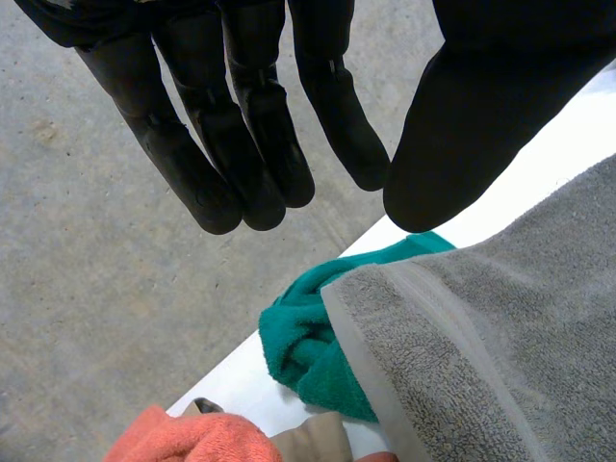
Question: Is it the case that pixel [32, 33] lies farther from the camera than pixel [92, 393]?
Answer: No.

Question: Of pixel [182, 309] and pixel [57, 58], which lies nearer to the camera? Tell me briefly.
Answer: I'd say pixel [57, 58].

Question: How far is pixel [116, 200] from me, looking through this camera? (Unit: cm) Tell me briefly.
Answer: I'd say 54.0 centimeters.

